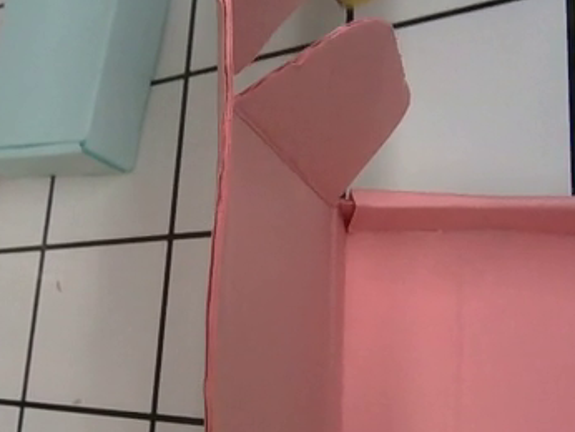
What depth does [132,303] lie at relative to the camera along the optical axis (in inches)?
14.33

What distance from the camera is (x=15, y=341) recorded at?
39.5 centimetres

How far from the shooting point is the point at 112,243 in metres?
0.384

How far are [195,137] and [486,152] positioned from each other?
0.159 meters

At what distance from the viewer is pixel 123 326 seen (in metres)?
0.362

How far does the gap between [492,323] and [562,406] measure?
0.038 m

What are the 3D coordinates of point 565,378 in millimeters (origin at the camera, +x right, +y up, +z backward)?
(101, -60, -250)

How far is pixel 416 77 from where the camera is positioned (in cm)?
33.0

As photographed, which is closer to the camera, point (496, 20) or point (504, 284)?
point (504, 284)

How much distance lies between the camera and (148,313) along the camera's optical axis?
0.357m

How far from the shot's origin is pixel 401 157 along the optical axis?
0.321 meters

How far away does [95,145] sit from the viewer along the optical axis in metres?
0.364

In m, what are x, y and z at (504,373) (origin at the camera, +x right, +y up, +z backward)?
(0.081, -0.059, -0.254)

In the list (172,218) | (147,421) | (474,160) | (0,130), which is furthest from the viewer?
(0,130)

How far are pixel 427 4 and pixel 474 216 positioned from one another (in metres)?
0.134

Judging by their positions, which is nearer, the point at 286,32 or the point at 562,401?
the point at 562,401

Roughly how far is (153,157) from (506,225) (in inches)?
8.29

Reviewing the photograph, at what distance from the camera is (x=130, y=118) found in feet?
1.277

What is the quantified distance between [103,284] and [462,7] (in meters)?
0.238

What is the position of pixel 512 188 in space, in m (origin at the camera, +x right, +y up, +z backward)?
(0.094, 0.011, -0.294)

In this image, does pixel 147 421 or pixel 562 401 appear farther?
pixel 147 421

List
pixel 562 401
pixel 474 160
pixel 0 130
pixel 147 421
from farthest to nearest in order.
pixel 0 130 > pixel 147 421 > pixel 474 160 > pixel 562 401

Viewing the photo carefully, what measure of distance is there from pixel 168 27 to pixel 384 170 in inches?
6.99
